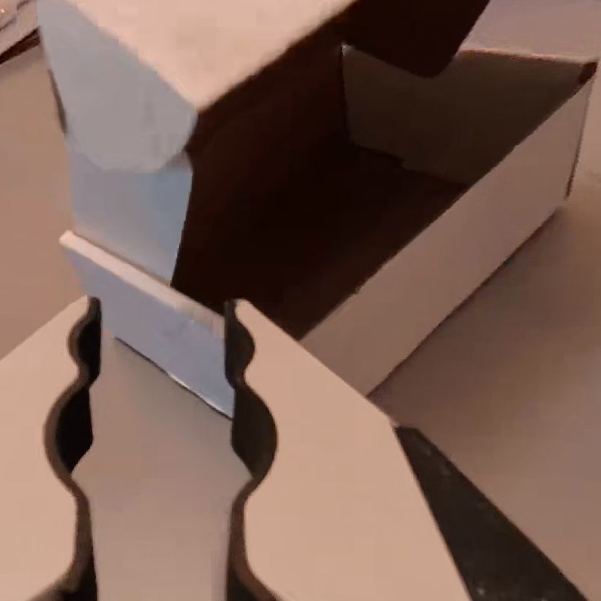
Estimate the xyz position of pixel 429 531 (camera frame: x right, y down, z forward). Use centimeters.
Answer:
(1.6, 3.0, 8.1)

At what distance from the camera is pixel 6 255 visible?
0.995 feet

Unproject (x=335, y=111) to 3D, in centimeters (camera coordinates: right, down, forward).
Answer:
(1.1, -8.1, 28.8)

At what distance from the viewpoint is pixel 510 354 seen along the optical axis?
0.221 m

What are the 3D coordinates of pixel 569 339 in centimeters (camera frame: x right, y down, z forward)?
(8.4, 1.5, 22.3)

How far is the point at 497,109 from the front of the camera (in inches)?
9.95

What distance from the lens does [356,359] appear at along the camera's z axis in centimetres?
19.4

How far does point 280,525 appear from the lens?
77 mm

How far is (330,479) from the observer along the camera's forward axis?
86mm

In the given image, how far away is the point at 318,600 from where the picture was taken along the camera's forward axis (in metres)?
0.068

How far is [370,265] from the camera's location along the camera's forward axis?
0.252m

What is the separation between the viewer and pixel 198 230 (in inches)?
9.71
